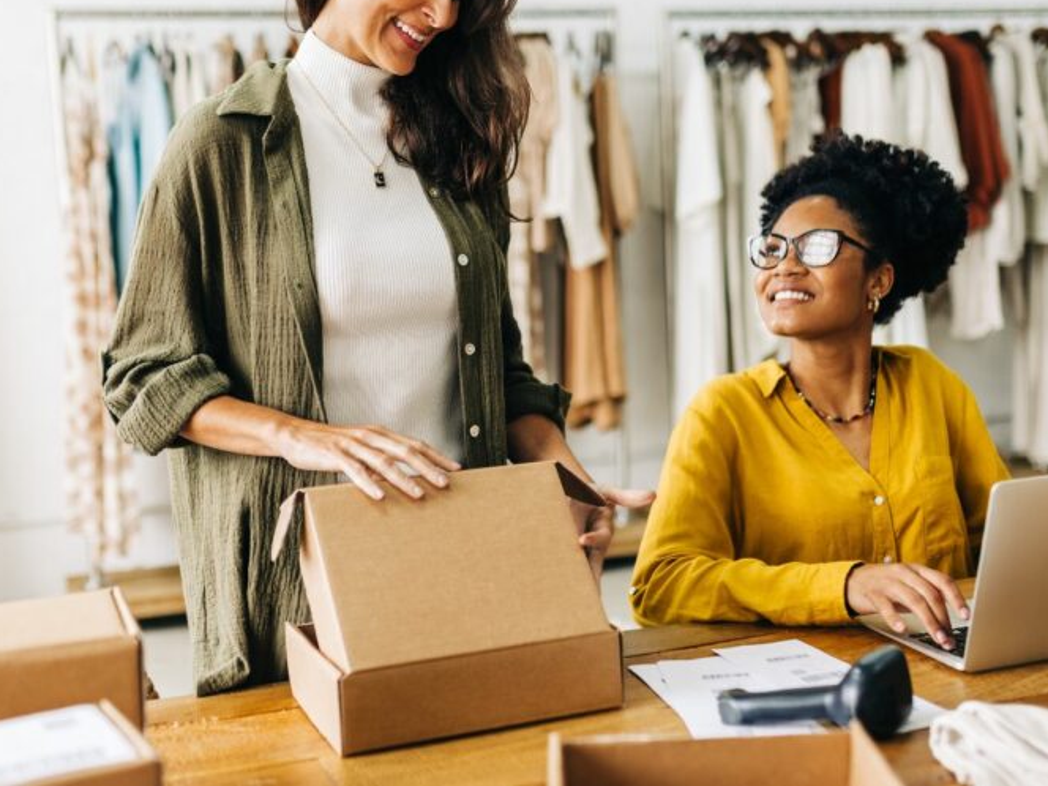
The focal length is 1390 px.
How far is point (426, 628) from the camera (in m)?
1.27
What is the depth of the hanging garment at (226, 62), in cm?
405.1
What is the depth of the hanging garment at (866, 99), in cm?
444.9
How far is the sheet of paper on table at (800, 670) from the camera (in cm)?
144.9
